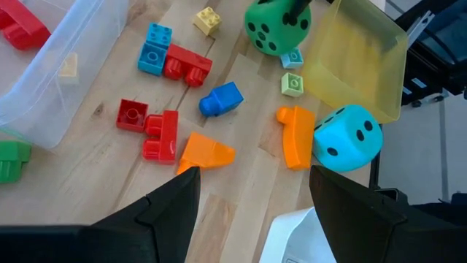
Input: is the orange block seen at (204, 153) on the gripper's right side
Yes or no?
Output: no
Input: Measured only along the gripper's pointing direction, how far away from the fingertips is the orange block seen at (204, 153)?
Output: Looking down the gripper's axis, the fingertips are behind the orange block seen at (204, 153) by 0.173 m.
